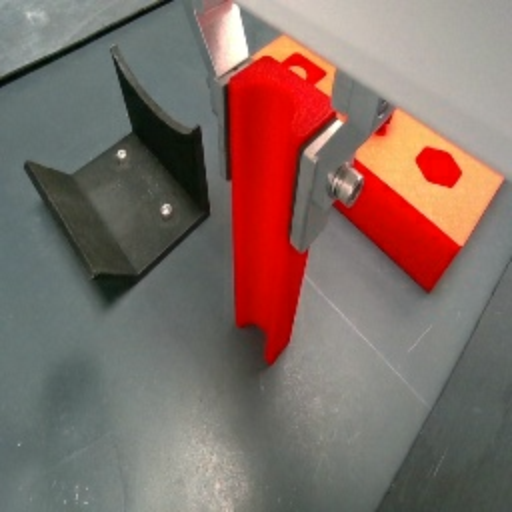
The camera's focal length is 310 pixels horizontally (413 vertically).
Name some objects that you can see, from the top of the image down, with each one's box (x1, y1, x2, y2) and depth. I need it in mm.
1. orange red block: [254, 36, 504, 292], 232 mm
2. black plastic bracket: [26, 46, 210, 278], 286 mm

